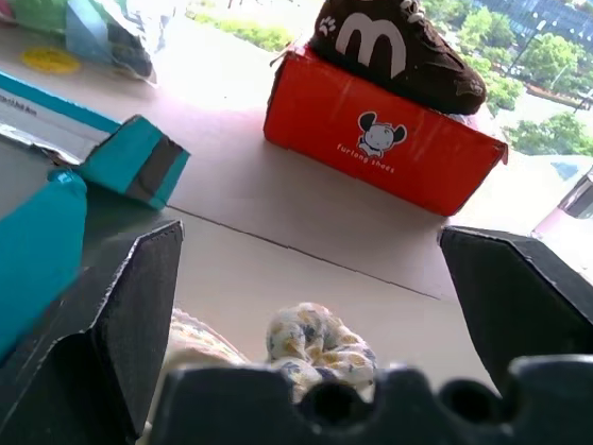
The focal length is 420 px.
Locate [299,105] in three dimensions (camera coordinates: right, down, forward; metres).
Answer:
(0.002, -0.100, 0.357)

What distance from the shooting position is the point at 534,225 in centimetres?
46.0

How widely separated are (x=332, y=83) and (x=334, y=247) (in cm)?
13.9

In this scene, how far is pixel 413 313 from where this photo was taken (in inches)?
10.76

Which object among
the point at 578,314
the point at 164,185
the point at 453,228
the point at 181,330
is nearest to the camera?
the point at 578,314

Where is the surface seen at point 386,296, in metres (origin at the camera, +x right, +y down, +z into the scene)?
(0.059, 0.049, 0.279)

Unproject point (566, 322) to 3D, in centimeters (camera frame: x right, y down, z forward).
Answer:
(4.0, 1.5, 6.4)

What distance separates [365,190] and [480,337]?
0.303 meters

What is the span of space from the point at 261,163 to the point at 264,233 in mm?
97

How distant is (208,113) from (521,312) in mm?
363

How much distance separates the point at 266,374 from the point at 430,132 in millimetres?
329

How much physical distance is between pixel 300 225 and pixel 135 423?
0.244 m

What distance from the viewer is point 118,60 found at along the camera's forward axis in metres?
0.371

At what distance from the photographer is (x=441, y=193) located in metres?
0.376

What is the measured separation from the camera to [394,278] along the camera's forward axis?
300 mm

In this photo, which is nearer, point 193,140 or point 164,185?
point 164,185

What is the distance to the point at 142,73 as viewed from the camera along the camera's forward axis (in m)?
0.375

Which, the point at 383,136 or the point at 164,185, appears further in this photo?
the point at 383,136

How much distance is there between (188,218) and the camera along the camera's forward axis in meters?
0.266

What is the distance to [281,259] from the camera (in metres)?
0.269

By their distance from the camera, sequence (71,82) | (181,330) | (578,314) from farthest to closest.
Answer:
(71,82)
(181,330)
(578,314)

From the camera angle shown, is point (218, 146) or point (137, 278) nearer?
point (137, 278)

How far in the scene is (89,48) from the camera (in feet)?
1.182
